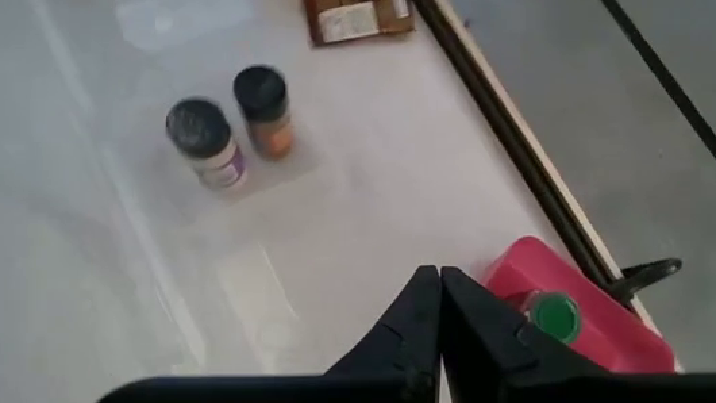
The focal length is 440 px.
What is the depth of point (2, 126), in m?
0.425
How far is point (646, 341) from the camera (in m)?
0.422
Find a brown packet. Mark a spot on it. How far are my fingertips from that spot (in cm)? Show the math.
Where the fingertips would meet: pixel (443, 283), depth ≈ 10.9 cm
Brown packet: pixel (357, 11), depth ≈ 52.0 cm
Ahead = object depth − fingertip depth = 52.0 − 10.9 = 41.1 cm
Right of the fingertips ≈ -6.2 cm
Down from the fingertips ≈ -25.3 cm
Straight-line distance = √(ahead² + right² + down²) = √(41.1² + (-6.2)² + (-25.3)²) = 48.7 cm
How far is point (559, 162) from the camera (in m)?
1.535
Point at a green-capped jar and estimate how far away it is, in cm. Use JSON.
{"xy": [551, 318], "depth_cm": 35.2}
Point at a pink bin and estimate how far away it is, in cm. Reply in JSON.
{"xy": [596, 319], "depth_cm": 44.5}
